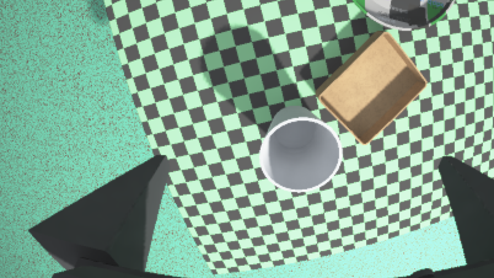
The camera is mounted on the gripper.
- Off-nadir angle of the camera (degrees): 23°
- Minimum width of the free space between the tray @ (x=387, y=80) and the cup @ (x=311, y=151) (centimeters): 1.5 cm
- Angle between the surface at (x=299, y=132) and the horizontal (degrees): 0°
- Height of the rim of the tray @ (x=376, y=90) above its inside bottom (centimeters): 2.4 cm
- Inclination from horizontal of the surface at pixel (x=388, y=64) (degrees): 0°
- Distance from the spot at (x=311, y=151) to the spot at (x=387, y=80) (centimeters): 13.5 cm
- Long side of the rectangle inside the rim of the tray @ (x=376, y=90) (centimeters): 11.3 cm
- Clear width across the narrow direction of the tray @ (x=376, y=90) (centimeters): 8.8 cm
